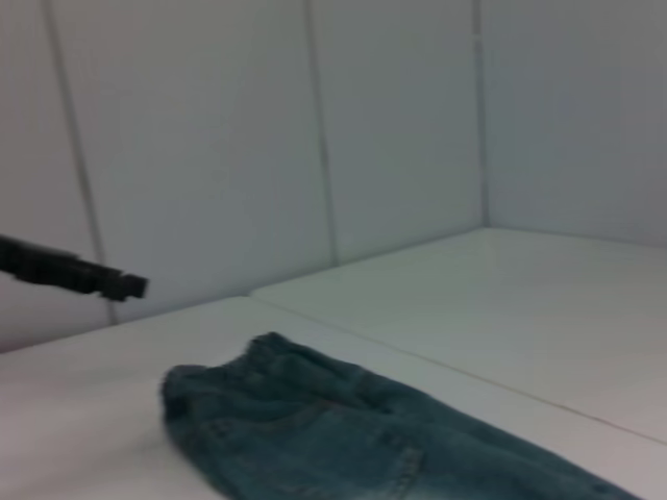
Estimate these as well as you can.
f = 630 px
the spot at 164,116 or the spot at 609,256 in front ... the spot at 164,116
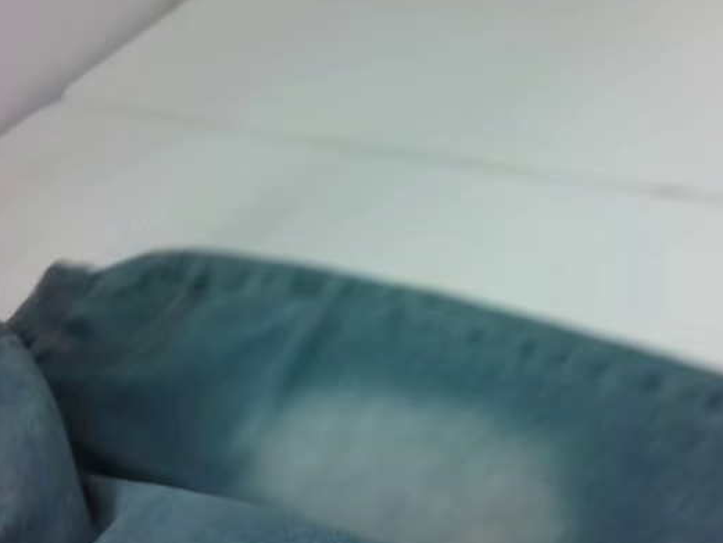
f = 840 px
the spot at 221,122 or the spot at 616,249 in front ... the spot at 616,249
